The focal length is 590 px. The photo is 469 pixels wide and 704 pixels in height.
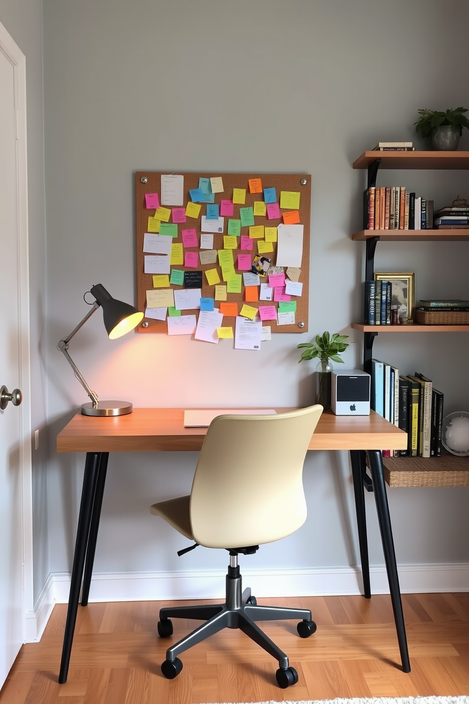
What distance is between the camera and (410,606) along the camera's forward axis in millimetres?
2631

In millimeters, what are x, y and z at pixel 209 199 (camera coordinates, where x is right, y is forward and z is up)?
(-110, 2586, 662)

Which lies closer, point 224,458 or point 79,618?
point 224,458

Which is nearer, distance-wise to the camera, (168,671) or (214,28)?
(168,671)

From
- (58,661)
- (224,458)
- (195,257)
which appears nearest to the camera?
(224,458)

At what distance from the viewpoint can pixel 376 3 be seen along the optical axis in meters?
2.58

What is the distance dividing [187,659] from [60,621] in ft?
2.00

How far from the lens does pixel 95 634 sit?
2395mm

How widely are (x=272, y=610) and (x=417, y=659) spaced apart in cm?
57

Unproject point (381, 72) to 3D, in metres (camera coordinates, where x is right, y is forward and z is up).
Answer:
(0.65, 2.60, 1.23)

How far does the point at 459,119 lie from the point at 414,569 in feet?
6.55

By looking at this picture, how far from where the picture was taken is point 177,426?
7.50 ft

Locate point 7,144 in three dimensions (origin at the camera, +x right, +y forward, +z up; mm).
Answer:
(-784, 2051, 717)

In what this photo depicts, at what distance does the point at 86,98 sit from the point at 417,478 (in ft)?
6.89

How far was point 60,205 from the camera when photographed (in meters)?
2.55

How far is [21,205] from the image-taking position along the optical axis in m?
2.21

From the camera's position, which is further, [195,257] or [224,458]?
[195,257]

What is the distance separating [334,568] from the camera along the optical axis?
9.00 ft

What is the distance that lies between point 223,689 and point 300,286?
161cm

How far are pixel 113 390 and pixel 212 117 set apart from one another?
127 cm

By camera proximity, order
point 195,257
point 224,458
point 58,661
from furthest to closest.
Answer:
point 195,257
point 58,661
point 224,458

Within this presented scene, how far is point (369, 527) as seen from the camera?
2758mm

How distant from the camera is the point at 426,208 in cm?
252
